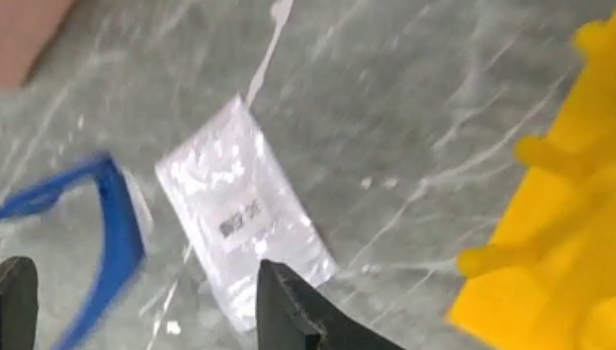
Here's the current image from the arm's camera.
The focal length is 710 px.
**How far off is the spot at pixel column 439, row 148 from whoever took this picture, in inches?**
11.6 in

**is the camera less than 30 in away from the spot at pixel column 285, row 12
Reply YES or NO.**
YES

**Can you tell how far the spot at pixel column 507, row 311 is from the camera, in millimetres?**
264 mm

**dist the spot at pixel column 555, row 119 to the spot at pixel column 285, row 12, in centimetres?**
12.5 cm

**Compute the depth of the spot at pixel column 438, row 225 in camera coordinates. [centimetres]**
29.2 cm

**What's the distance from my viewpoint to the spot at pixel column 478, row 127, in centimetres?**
28.7 cm

